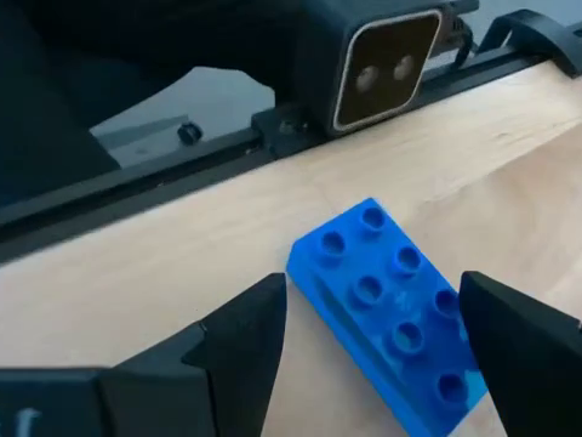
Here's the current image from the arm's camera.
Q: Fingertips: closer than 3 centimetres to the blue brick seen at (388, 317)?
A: yes
